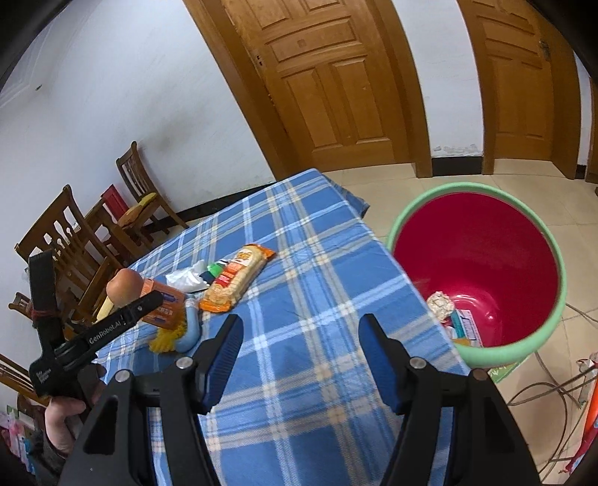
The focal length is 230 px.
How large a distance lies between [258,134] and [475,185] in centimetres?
125.5

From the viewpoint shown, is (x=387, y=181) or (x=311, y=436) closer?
(x=311, y=436)

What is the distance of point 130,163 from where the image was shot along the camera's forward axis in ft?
4.611

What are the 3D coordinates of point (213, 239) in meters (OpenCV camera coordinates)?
(-0.145, -0.035, 0.370)

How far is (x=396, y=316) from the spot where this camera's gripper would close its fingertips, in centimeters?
9.1

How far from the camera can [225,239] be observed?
0.354 meters

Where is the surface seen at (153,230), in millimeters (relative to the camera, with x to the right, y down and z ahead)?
(-1482, -295, 1972)

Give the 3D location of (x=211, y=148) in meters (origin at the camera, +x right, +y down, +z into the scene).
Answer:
(-0.590, -0.751, 1.332)

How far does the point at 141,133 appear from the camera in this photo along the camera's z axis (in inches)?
49.52

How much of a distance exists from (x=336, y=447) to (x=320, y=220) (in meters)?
0.257

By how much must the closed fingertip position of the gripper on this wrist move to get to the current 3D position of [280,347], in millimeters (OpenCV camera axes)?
(-18, 41, 64)

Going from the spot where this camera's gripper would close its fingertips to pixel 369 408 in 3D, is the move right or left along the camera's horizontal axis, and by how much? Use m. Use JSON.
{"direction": "right", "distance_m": 0.048}

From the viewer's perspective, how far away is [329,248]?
10.09 inches

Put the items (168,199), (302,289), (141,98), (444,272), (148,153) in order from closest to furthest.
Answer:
(302,289), (444,272), (141,98), (148,153), (168,199)

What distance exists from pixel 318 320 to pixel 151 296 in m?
0.173

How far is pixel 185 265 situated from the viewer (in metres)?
0.349

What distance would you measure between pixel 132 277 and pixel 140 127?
1659 mm

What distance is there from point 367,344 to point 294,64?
1.516 meters

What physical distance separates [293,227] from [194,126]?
1.400 meters

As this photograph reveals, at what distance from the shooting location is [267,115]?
118.9 cm

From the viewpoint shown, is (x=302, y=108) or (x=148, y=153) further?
(x=148, y=153)

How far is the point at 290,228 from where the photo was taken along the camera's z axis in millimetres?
310

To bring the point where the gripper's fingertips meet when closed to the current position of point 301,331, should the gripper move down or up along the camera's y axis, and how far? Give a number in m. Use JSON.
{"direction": "down", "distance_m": 0.027}

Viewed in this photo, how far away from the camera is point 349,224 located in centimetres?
27.2

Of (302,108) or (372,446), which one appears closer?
(372,446)

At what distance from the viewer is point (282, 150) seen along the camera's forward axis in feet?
4.449

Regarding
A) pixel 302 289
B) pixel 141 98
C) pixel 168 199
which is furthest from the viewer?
pixel 168 199
